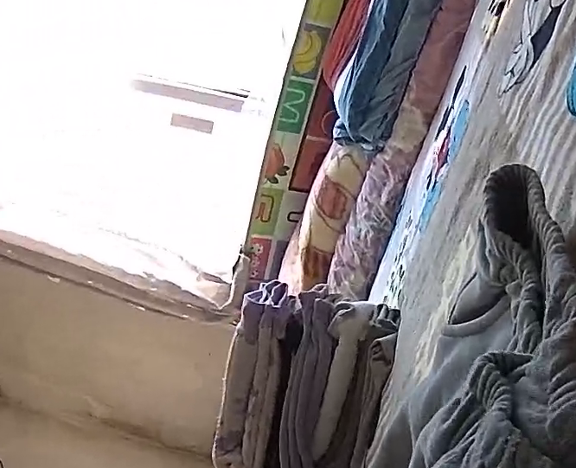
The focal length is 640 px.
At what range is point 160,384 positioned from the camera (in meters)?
2.55

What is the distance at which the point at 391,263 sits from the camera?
1.18 m

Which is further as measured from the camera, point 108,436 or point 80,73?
point 108,436

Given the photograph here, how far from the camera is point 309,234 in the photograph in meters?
1.69

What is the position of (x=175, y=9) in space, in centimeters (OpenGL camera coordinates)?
(-39.4, 74.0, -201.6)

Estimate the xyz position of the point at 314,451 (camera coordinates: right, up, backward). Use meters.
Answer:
(0.028, -0.262, -0.749)

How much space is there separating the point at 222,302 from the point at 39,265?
71.8 centimetres

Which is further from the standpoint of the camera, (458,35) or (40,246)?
(40,246)

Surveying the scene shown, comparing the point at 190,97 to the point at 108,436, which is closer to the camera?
the point at 190,97

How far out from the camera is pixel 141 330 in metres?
2.44

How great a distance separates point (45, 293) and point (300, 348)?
196.3cm

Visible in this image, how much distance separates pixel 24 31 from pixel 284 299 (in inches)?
71.85

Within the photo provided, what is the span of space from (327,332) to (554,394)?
629 mm

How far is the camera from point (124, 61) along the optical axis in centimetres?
211.2

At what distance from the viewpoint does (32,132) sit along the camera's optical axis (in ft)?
7.42

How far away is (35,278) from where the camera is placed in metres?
2.42

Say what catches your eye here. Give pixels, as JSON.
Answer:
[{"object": "bright window", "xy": [118, 49]}, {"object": "gathered elastic waistband", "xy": [528, 338]}]

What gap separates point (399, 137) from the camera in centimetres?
139.8
